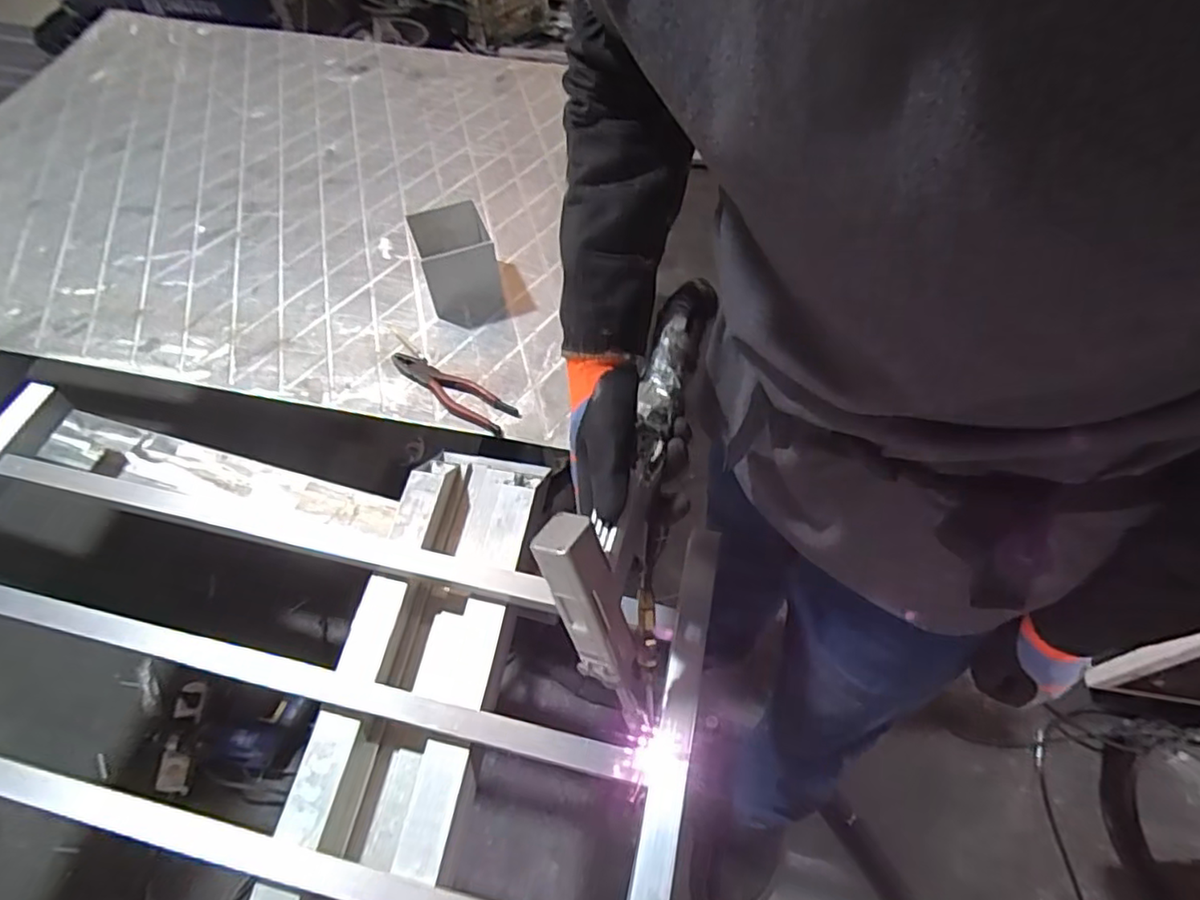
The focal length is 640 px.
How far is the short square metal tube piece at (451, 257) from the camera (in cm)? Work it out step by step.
Opposite edges: (442, 206), (481, 326)
Physical size ≈ 18.1 cm
Size in the image = √((481 − 442)² + (326 − 206)²) = 126 px
Depth = focal length × physical size / size in the image = 640 × 18.1 / 126 = 91.9 cm
